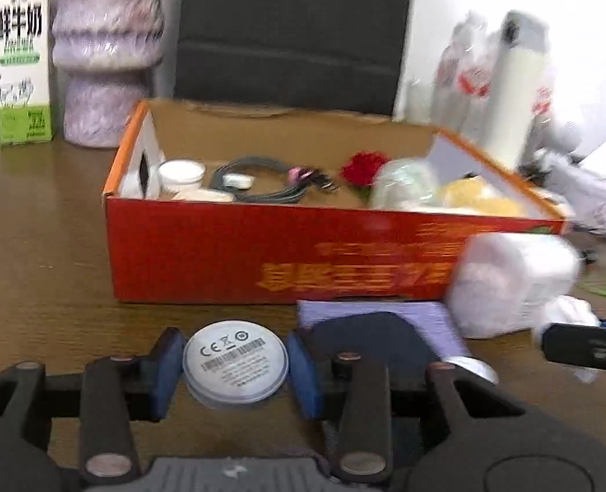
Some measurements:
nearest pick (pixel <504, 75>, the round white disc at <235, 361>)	round white disc at <235, 361>
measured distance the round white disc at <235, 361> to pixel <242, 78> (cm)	39.5
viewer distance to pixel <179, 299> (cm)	25.2
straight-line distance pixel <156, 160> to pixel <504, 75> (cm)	42.2
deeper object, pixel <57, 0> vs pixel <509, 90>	pixel <509, 90>
